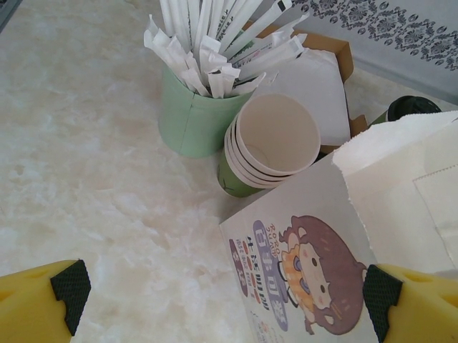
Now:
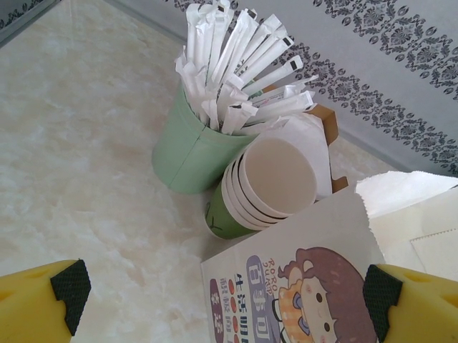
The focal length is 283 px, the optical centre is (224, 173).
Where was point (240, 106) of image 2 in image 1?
[219, 71]
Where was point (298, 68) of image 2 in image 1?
[287, 7]
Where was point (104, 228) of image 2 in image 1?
[124, 202]
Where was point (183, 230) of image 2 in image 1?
[199, 193]
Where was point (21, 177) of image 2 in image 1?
[42, 167]
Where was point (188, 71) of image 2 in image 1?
[160, 43]
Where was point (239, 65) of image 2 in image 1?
[224, 17]
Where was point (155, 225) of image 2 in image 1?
[172, 192]
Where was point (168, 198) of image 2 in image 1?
[180, 165]
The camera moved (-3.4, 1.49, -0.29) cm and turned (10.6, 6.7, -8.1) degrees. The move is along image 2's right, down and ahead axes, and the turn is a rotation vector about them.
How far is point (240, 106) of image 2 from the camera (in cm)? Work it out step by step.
Match in image 1: (219, 71)
Lens distortion: small
Without the rotation = (219, 71) rotated by (-10.6, -6.7, 8.1) degrees = (197, 125)
Disparity in x = 197 - 240 = -43 px
Pixels from centre = 197 - 224 = -27 px
Depth = (focal length * move right - pixels from centre * move ahead) / disparity = (283 * (-3.4) - (-27) * (-0.29)) / (-43) = (-962.2 - 7.83) / (-43) = -970.03 / (-43) = 22.6 cm
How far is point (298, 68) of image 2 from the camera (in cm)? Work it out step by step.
Match in image 1: (287, 7)
Lens distortion: small
Without the rotation = (287, 7) rotated by (-10.6, -6.7, 8.1) degrees = (266, 81)
Disparity in x = 266 - 298 = -32 px
Pixels from centre = 266 - 224 = 42 px
Depth = (focal length * move right - pixels from centre * move ahead) / disparity = (283 * (-3.4) - 42 * (-0.29)) / (-32) = (-962.2 - (-12.18)) / (-32) = -950.02 / (-32) = 29.7 cm
